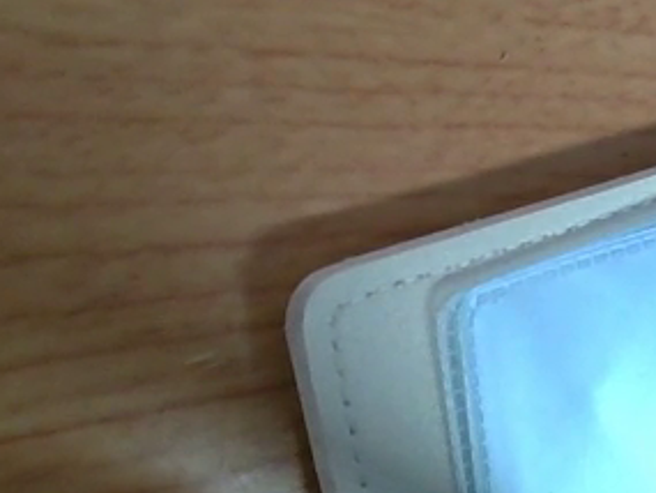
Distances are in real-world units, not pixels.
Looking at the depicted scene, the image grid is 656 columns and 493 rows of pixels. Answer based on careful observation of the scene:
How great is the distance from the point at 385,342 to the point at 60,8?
41mm

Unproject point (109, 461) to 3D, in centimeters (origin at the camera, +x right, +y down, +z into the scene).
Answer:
(-1.9, 1.9, 8.1)

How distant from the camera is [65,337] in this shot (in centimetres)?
7.8

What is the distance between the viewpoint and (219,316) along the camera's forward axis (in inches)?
3.29

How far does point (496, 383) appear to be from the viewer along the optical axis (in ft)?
0.304

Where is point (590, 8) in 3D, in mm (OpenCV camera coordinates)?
(28, -26, 97)

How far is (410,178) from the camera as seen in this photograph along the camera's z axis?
90mm

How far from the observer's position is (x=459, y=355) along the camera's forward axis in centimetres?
9.1

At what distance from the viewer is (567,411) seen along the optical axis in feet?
0.319

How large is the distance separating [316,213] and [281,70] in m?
0.013

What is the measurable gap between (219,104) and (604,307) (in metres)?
0.047

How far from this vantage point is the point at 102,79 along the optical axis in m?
0.076

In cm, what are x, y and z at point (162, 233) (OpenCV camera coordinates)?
(-1.4, -0.1, 8.0)

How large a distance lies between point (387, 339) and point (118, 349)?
25 mm

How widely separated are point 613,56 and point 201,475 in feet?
0.205

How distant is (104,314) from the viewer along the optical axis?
0.259 feet

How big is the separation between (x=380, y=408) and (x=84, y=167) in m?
0.036

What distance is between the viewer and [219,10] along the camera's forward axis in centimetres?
8.0
